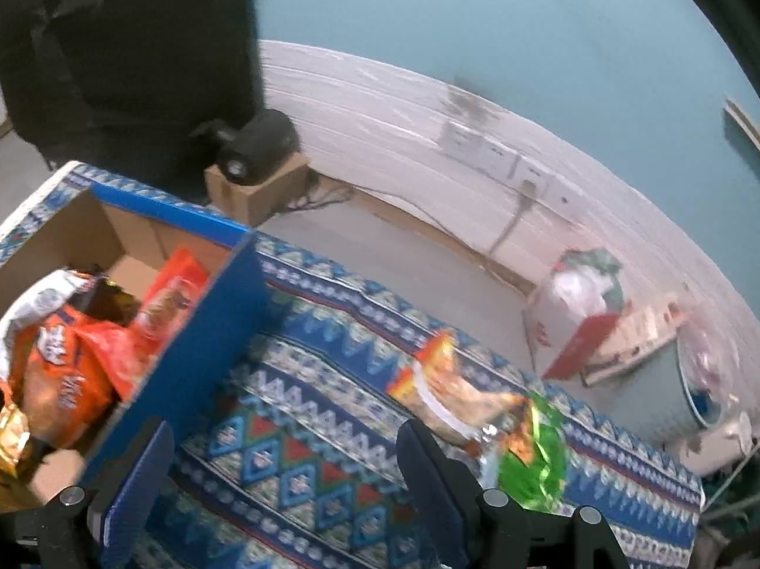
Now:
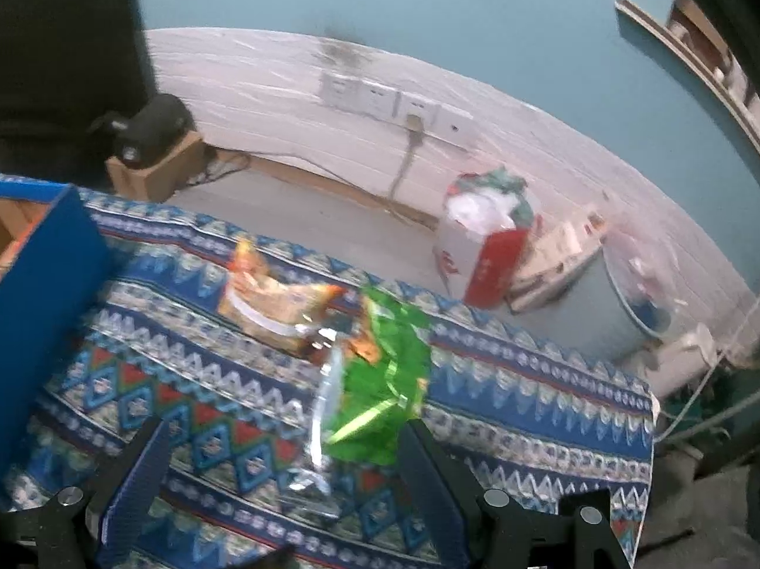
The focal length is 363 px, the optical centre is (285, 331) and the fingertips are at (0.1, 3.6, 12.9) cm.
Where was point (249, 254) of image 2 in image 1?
[451, 356]
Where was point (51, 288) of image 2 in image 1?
[213, 345]
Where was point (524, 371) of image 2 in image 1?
[620, 468]
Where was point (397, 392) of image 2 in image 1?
[546, 492]
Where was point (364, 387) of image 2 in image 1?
[514, 482]
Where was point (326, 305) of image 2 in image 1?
[506, 411]
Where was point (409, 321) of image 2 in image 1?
[555, 425]
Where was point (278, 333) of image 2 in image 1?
[462, 433]
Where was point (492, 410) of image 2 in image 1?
[592, 500]
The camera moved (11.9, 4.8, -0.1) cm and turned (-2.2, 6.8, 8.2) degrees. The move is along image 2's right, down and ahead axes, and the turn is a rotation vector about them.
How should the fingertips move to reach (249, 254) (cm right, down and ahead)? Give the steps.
Same point in image 1: (451, 356)
Lens distortion: too large to triangulate
Estimated depth ≈ 26.0 cm
Right of the camera ≈ -2.6 cm
Down from the camera ≈ -5.7 cm
From the fingertips = (right, down, depth) - fingertips = (-2.6, -5.7, 26.0) - (0.1, 3.6, 12.9) = (-2.7, -9.3, 13.1) cm
If I closed now, would that point be between the fingertips? no
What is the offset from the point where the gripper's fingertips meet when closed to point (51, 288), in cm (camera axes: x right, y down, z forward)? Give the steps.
Same point in image 1: (213, 345)
Lens distortion: too large to triangulate
Estimated depth ≈ 26.7 cm
Right of the camera ≈ -20.3 cm
Down from the camera ≈ -3.7 cm
From the fingertips = (right, down, depth) - fingertips = (-20.3, -3.7, 26.7) - (0.1, 3.6, 12.9) = (-20.4, -7.3, 13.8) cm
If I closed now, would that point be between the fingertips? no
